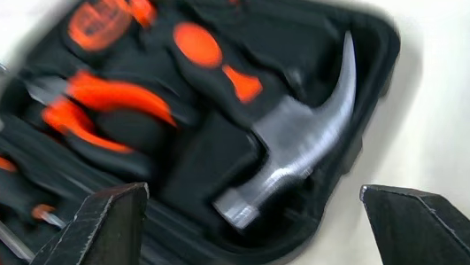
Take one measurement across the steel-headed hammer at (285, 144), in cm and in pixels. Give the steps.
Physical size ≈ 8.5 cm
Edges: (218, 211), (355, 76)
Size in pixels = √((355 - 218)² + (211 - 76)²) = 192 px
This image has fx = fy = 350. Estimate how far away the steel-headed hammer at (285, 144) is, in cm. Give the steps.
Depth = focal length · physical size / size in pixels = 350 · 8.5 / 192 = 15.5 cm
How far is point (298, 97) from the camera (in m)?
0.163
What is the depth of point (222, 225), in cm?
14.7
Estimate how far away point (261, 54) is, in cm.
17.7
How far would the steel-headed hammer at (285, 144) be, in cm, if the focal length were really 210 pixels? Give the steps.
Depth = focal length · physical size / size in pixels = 210 · 8.5 / 192 = 9.3 cm
